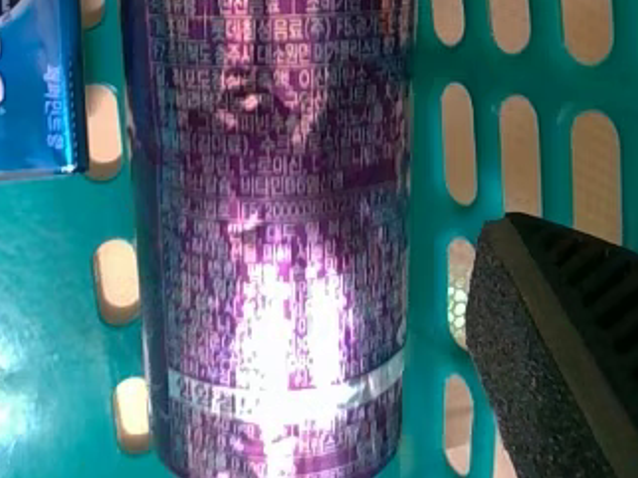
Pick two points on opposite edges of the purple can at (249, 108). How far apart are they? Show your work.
Real size ~ 5.1 cm
Edges: (131, 108), (409, 108)
Size in the image = 409 - 131 = 278 px
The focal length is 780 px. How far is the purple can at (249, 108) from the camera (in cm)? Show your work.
Depth = focal length * real size / size in the image = 780 * 5.1 / 278 = 14.3 cm
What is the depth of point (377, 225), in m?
0.144
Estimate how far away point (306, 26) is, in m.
0.129
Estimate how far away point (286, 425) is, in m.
0.146
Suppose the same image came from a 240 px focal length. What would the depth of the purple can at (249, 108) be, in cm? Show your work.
Depth = focal length * real size / size in the image = 240 * 5.1 / 278 = 4.4 cm
